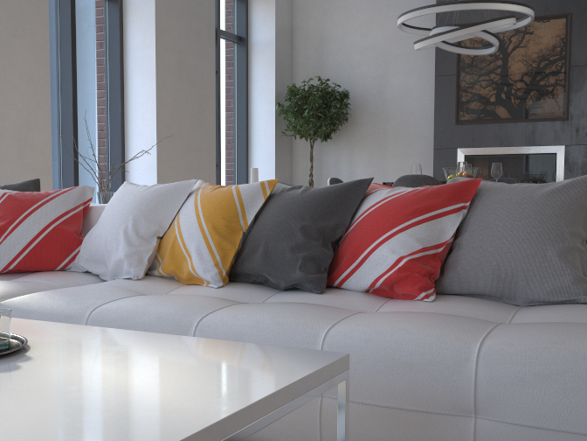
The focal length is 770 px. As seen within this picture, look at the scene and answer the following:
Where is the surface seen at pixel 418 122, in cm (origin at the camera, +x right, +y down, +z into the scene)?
(134, -104, 850)

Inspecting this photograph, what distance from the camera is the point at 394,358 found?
6.61ft

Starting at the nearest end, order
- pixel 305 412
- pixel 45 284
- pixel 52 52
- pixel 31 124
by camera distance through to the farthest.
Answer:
1. pixel 305 412
2. pixel 45 284
3. pixel 31 124
4. pixel 52 52

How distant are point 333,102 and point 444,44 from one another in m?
2.19

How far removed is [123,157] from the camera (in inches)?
267

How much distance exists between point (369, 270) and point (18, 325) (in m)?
1.21

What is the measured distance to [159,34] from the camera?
667 cm

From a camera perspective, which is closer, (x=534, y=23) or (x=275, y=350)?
(x=275, y=350)

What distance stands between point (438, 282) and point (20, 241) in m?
1.79

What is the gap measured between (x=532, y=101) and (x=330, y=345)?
6.17m

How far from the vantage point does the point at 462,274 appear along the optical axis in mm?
2609

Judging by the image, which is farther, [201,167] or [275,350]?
[201,167]

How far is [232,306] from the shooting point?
2.45 m

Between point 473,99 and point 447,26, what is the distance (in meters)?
2.13

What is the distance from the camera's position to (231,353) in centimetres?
165

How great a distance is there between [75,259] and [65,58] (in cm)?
333

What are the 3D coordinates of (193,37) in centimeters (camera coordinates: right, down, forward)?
(-92, -168, 716)

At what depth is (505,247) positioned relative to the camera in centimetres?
255

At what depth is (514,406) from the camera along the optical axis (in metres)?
1.88

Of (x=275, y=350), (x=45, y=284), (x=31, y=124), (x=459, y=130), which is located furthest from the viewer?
(x=459, y=130)

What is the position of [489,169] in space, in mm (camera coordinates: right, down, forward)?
(1944, -504, 7889)

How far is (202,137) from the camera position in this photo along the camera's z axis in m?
7.32

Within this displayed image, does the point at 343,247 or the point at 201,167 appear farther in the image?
the point at 201,167
